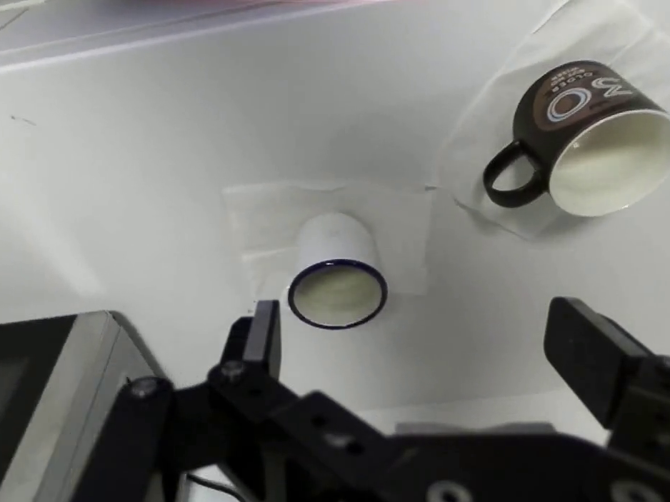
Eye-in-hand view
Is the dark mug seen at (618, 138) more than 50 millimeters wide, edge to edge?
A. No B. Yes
B.
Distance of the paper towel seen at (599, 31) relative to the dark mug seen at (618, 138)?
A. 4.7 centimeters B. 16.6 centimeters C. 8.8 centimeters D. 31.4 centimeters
C.
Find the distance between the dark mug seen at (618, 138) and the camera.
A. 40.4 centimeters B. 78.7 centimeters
A.
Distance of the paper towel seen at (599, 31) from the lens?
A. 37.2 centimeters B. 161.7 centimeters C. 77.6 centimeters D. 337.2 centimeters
A.
